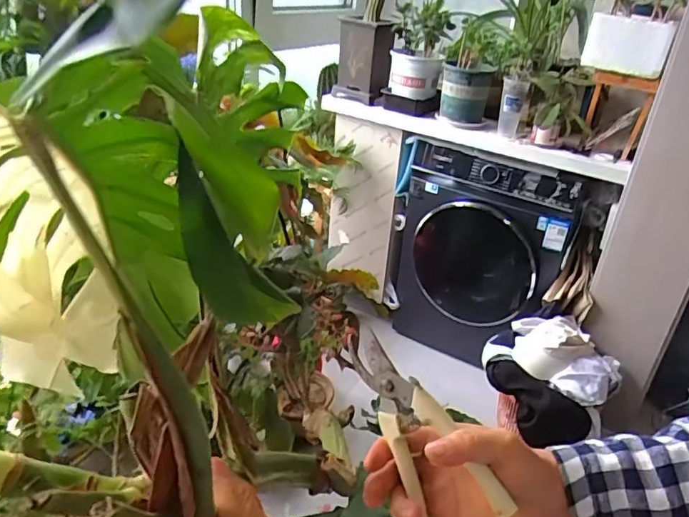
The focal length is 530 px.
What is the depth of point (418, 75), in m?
1.756
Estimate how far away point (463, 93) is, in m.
1.678
